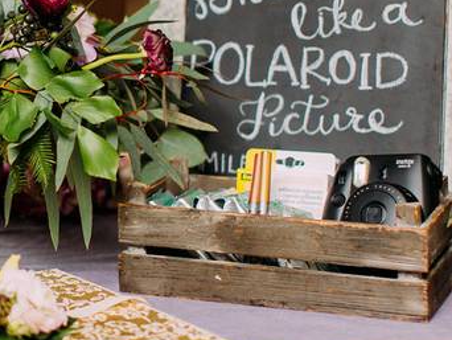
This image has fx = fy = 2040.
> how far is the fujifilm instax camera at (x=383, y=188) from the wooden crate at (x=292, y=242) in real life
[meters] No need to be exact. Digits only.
0.1
